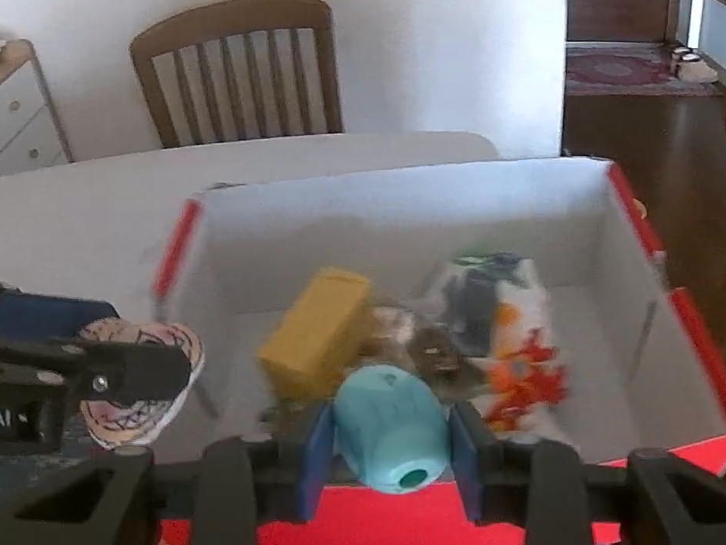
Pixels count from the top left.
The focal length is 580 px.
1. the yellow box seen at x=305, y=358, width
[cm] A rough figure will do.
4 centimetres
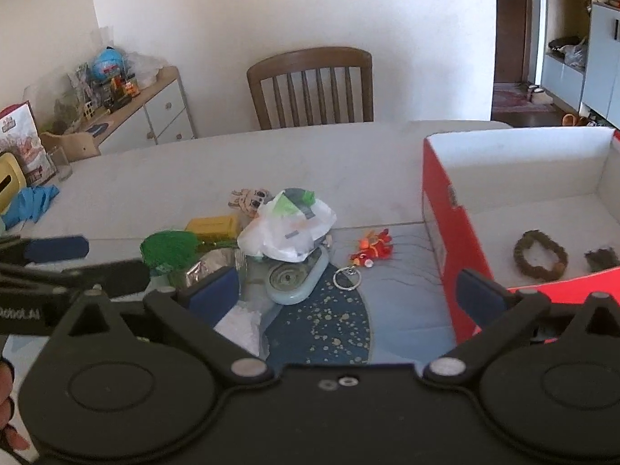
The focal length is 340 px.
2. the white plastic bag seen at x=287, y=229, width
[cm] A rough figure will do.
7 centimetres
